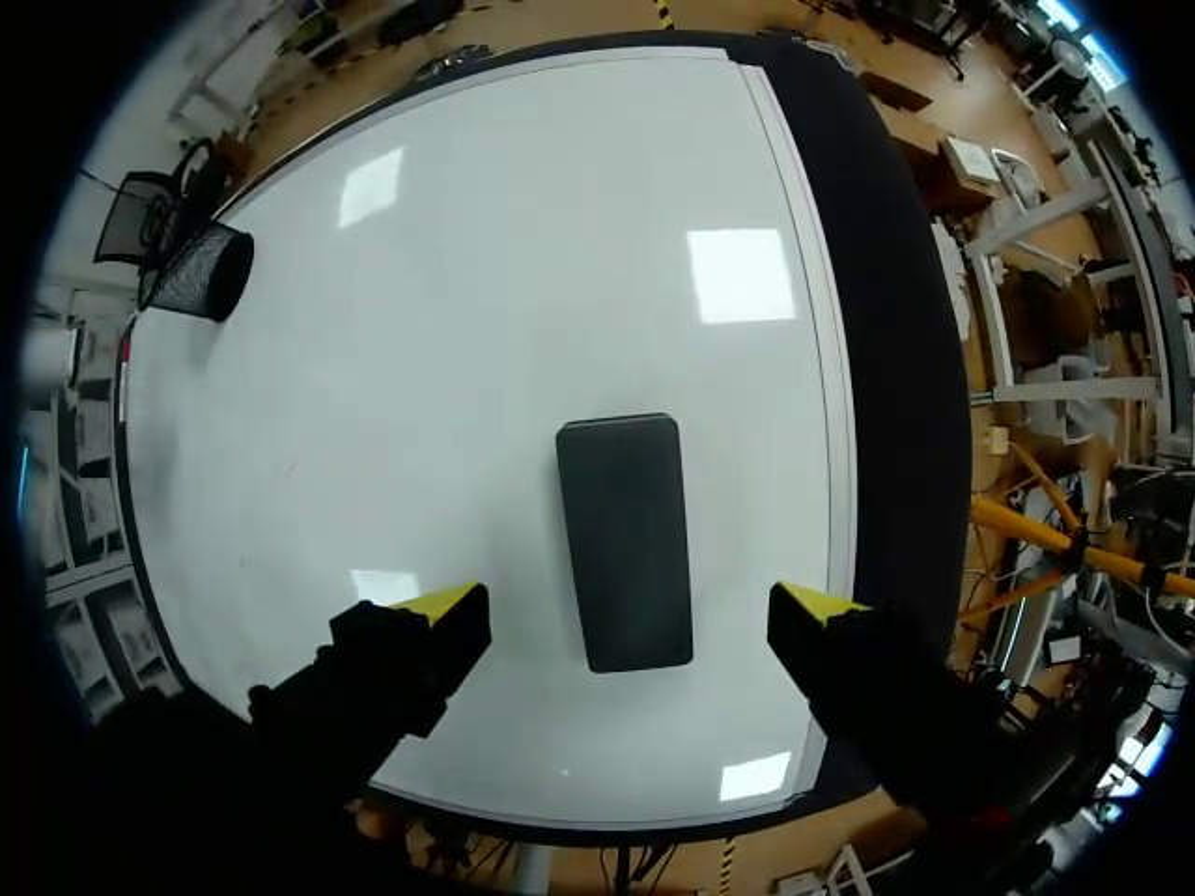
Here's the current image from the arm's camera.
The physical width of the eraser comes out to 2 in.
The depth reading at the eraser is 6 in.
